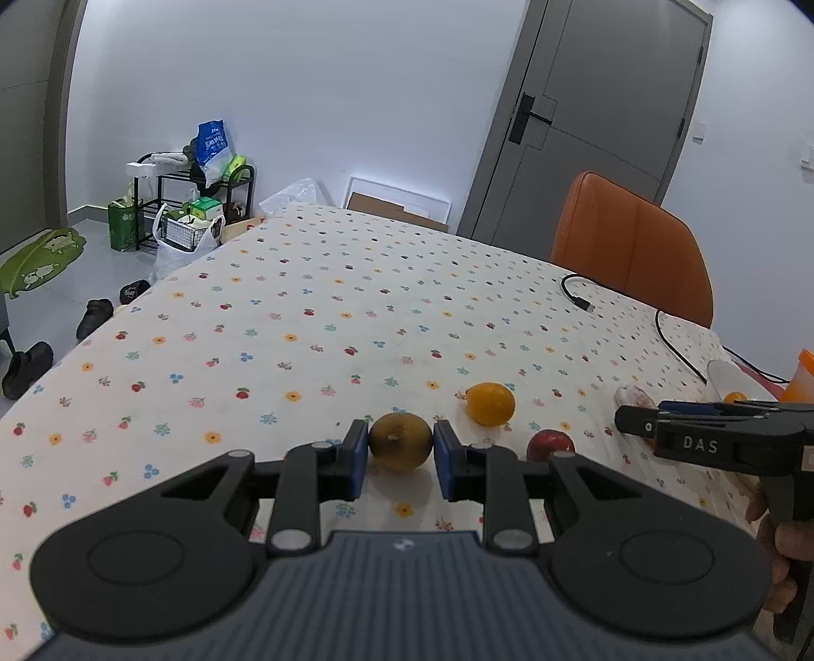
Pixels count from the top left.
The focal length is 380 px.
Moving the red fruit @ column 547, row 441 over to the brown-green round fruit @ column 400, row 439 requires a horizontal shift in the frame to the left.
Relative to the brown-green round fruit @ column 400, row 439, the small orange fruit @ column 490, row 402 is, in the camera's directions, 5 centimetres right, 1 centimetre up and 5 centimetres forward.
